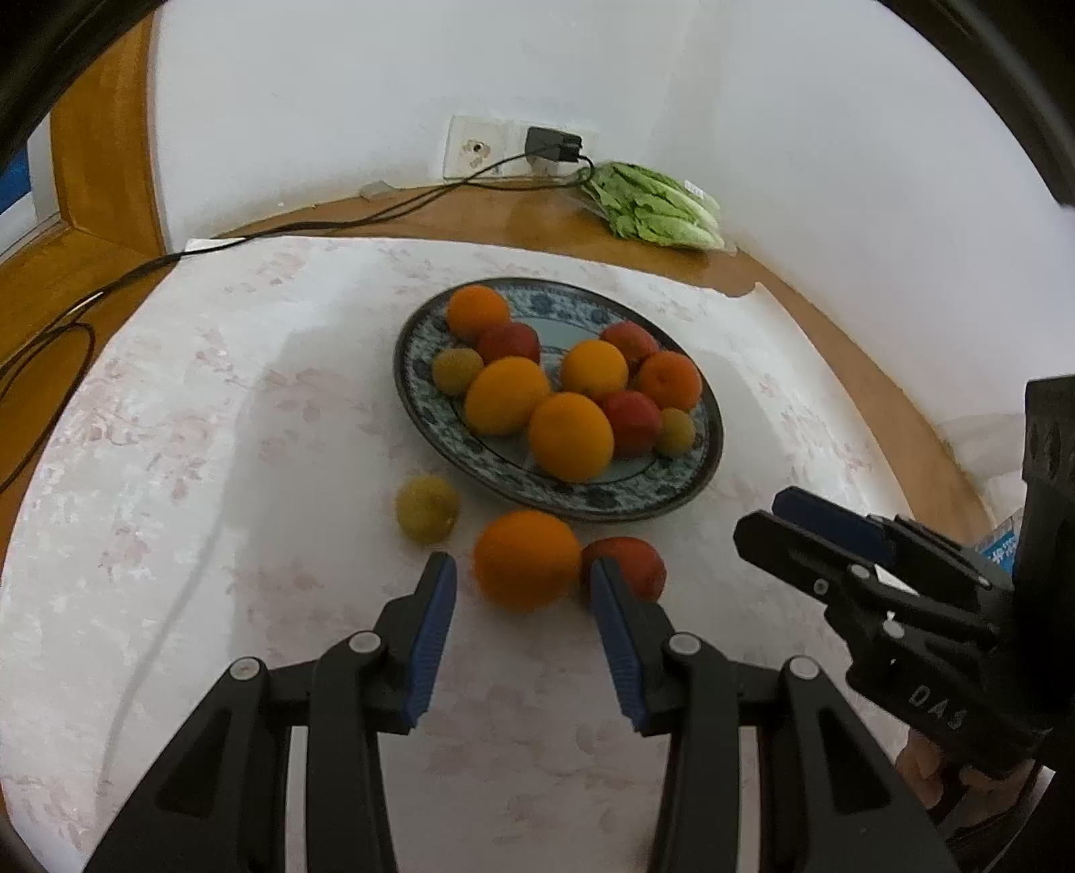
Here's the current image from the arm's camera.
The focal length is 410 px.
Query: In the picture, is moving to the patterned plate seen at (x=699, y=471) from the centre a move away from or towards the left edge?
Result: away from
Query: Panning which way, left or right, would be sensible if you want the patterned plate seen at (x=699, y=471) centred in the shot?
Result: right
